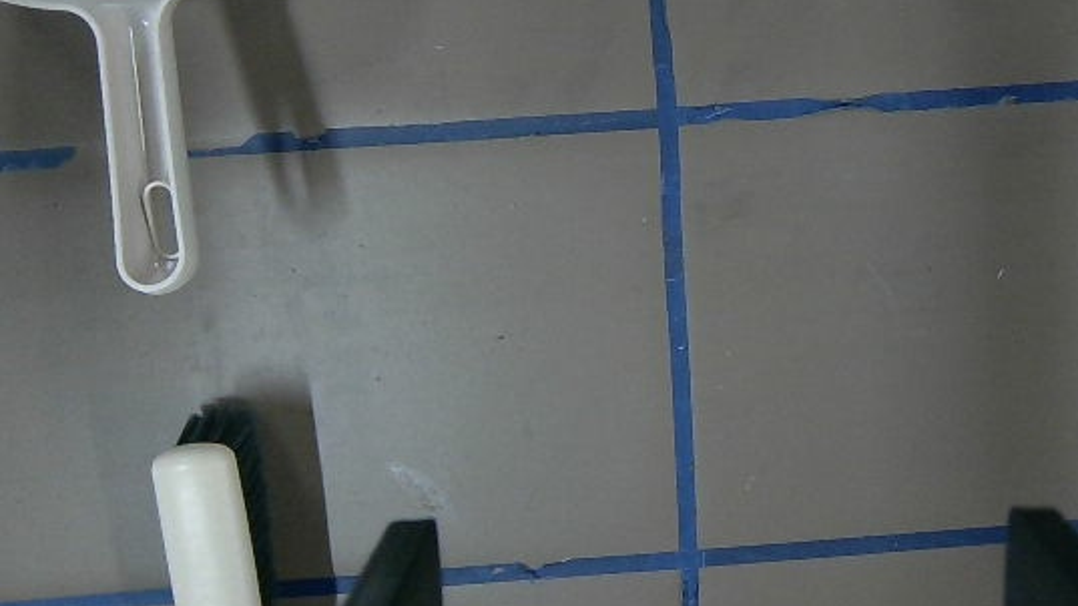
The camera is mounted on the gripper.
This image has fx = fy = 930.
Determine the physical width of the handle seen at x=153, y=227.
A: 3.4cm
B: 1.7cm
C: 6.8cm
D: 13.7cm
A: 3.4cm
Checking: how far is the handle seen at x=153, y=227 from my camera right now?
A: 62.6cm
B: 98.2cm
C: 39.8cm
D: 25.4cm
C: 39.8cm
Compute the real length of the handle seen at x=153, y=227.
A: 8.4cm
B: 12.4cm
C: 5.7cm
D: 3.9cm
B: 12.4cm
